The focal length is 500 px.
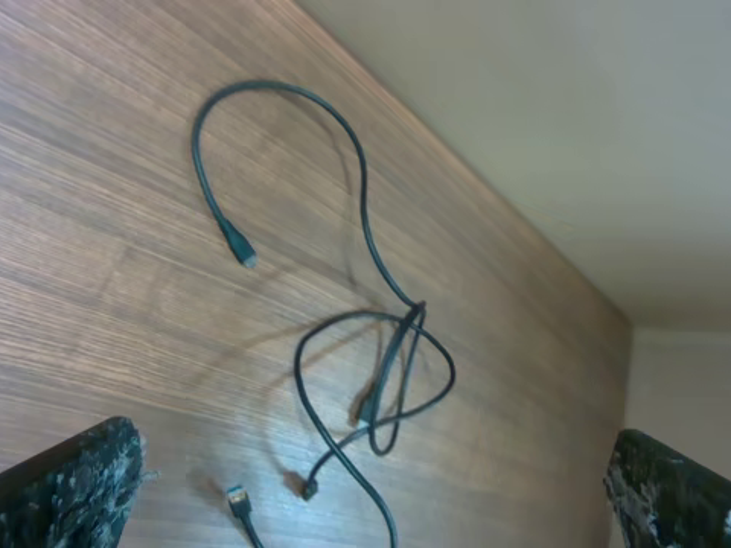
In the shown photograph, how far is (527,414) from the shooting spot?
0.71 m

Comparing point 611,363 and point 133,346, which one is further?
point 611,363

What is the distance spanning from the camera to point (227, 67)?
42.7cm

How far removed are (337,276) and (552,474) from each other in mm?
517

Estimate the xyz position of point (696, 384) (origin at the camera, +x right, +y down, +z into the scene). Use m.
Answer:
(0.621, 0.207, 0.896)

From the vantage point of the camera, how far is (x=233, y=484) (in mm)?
412

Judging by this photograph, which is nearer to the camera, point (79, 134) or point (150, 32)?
point (79, 134)

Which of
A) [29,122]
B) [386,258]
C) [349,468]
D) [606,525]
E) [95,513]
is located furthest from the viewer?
[606,525]

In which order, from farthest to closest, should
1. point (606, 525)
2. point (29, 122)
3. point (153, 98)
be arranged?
point (606, 525), point (153, 98), point (29, 122)

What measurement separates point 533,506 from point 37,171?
0.73 metres

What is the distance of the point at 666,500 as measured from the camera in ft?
0.25

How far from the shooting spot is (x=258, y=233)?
0.44 m

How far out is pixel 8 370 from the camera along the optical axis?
316 millimetres

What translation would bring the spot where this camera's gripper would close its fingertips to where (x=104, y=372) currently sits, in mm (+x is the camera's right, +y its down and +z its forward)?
(-187, 35, 258)

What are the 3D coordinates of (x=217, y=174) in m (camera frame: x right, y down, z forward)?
(-0.124, -0.083, 0.416)

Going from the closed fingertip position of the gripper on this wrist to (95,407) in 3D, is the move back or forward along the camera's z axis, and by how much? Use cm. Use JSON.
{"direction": "forward", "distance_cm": 25.2}

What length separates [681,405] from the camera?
90.2cm

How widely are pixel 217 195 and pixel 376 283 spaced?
194mm

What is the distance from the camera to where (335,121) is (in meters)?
0.50

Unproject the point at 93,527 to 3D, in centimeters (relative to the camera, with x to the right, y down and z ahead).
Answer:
(-4.6, 4.3, 8.4)

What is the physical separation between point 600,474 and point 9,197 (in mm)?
948

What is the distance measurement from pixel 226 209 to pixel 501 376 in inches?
17.56

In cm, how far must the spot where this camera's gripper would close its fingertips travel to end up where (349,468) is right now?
41.9

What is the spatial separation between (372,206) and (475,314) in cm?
21.8

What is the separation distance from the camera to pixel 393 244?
54.9 centimetres

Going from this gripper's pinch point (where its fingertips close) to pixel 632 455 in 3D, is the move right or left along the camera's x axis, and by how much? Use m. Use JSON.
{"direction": "right", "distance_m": 0.046}
